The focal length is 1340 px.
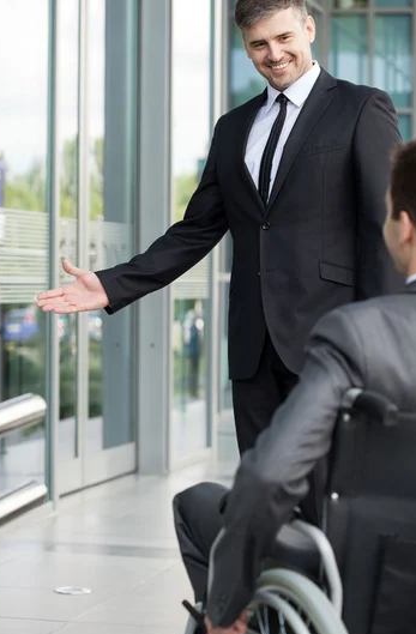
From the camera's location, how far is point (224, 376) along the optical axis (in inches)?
483

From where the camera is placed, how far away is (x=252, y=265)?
11.0ft

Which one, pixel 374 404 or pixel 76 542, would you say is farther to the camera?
pixel 76 542

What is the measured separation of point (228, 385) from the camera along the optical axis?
12.6 m

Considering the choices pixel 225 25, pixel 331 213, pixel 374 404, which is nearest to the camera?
pixel 374 404

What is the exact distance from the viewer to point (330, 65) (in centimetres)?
1735

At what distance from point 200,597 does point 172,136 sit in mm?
5969

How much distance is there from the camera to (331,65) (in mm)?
17335

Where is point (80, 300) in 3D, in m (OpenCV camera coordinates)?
(-0.32, -0.04, 3.32)

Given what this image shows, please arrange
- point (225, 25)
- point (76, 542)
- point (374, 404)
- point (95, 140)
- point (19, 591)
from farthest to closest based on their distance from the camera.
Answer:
point (225, 25) → point (95, 140) → point (76, 542) → point (19, 591) → point (374, 404)

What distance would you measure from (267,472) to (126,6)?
644 centimetres

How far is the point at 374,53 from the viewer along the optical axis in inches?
688

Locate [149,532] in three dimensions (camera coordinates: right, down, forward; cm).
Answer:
(-28, 101, 626)

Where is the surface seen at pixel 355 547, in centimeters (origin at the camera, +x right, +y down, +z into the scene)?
(23, 36, 208)

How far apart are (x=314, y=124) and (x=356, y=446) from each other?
4.85ft

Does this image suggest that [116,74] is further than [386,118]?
Yes

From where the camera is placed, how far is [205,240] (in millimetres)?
3577

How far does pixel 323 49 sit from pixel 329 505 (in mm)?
15788

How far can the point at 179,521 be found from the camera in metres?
2.56

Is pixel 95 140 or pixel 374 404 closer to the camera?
pixel 374 404

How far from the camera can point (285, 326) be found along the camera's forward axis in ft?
10.8

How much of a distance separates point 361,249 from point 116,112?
486cm

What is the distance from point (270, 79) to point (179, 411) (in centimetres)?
560
